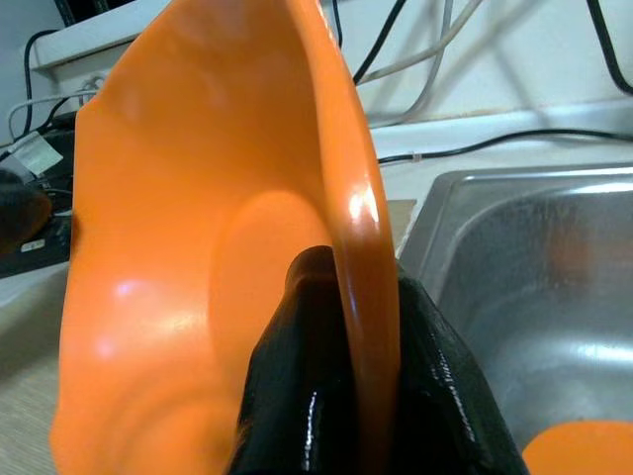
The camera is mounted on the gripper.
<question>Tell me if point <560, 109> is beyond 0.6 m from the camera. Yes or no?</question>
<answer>No</answer>
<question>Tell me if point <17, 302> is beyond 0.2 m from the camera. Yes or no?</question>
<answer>Yes</answer>
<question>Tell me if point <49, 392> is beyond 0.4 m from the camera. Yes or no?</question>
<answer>No</answer>
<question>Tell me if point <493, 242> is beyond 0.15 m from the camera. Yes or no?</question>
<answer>Yes</answer>
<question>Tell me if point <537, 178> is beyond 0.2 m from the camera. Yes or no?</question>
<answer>Yes</answer>
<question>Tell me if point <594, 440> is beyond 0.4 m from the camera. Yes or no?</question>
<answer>No</answer>
